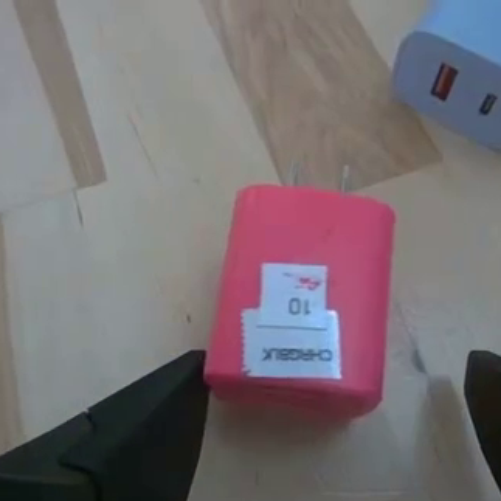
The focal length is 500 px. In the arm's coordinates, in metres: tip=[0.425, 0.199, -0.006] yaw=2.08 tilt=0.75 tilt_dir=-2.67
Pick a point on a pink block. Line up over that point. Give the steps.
Pink block: pixel (303, 295)
Going straight down, the gripper lands at: (340, 368)
Error right in the picture ≈ -0.009 m
Error up in the picture ≈ 0.008 m
Picture right, in the arm's axes = (cos(yaw), sin(yaw)) = (cos(2.08), sin(2.08)) = (-0.487, 0.873)
Picture up, in the arm's axes = (-sin(yaw), cos(yaw)) = (-0.873, -0.487)
Move = error right × picture right + error up × picture up = -0.009 × (-0.487, 0.873) + 0.008 × (-0.873, -0.487) = (-0.003, -0.012) m
New position = tip + move = (0.425, 0.199) + (-0.003, -0.012) = (0.422, 0.187) m
Length of the move = √((-0.003)² + (-0.012)²) = 0.012 m
Lined up before moving (within 0.02 m)? 0.012 < 0.02, so yes
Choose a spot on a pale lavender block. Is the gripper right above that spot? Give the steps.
Pale lavender block: pixel (500, 70)
Going straight down, the gripper lands at: (340, 368)
Error right in the picture ≈ 0.040 m
Error up in the picture ≈ 0.072 m
Picture right, in the arm's axes = (cos(yaw), sin(yaw)) = (cos(2.08), sin(2.08)) = (-0.487, 0.873)
Picture up, in the arm's axes = (-sin(yaw), cos(yaw)) = (-0.873, -0.487)
Move = error right × picture right + error up × picture up = 0.040 × (-0.487, 0.873) + 0.072 × (-0.873, -0.487) = (-0.082, 0.000) m
New position = tip + move = (0.425, 0.199) + (-0.082, 0.000) = (0.343, 0.199) m
Length of the move = √((-0.082)² + 0.000²) = 0.082 m
Lined up (within 0.02 m)? 0.082 ≥ 0.02, so no
